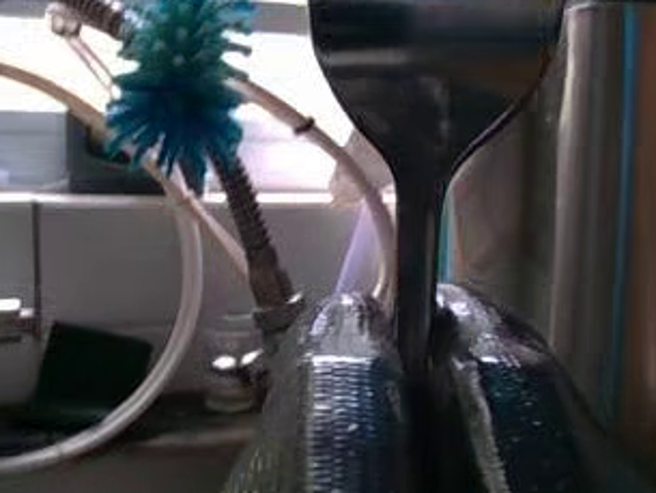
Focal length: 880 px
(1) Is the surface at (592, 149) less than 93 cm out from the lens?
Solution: yes
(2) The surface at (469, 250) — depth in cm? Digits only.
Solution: 46.0
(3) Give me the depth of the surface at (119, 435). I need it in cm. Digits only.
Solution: 49.3
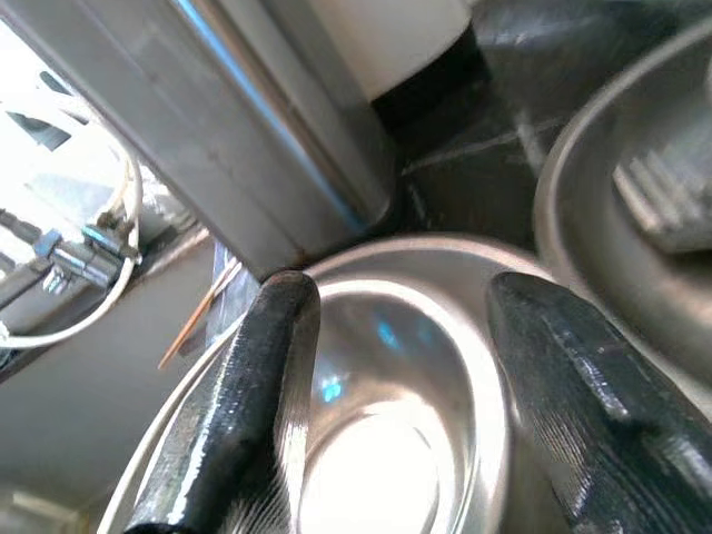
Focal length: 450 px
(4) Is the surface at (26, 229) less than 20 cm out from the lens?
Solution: no
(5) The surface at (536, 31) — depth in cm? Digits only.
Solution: 33.9
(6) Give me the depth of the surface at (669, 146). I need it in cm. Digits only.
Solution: 16.3
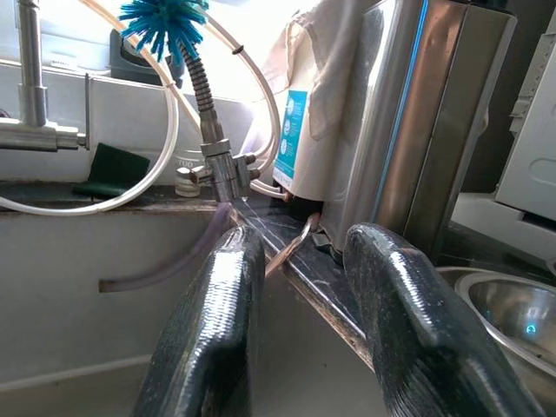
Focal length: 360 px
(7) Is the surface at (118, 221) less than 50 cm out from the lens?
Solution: yes
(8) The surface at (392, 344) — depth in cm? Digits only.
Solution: 6.8
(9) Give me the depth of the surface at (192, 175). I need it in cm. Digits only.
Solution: 28.6
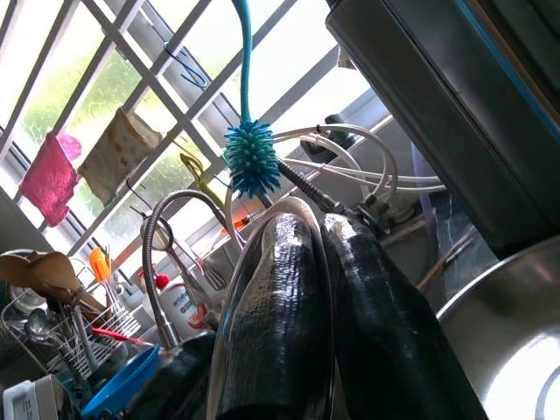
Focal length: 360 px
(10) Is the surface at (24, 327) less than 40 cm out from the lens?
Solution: no
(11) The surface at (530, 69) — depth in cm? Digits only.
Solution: 20.8
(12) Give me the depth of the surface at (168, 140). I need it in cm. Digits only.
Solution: 69.1
